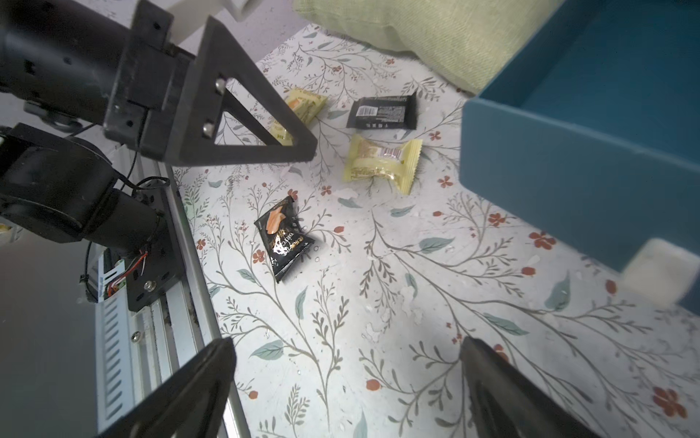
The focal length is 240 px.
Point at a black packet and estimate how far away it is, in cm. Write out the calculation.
Position in the image: (392, 111)
Opposite edges: (350, 110), (416, 110)
Size in the image = 416 − 350 = 66 px
Real size ≈ 8.4 cm
Depth = focal length × real size / size in the image = 240 × 8.4 / 66 = 30.5 cm
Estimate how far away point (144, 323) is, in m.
0.275
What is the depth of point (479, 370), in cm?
8.7
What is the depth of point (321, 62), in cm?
43.8
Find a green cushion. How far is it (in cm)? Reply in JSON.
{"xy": [465, 37], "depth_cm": 22.7}
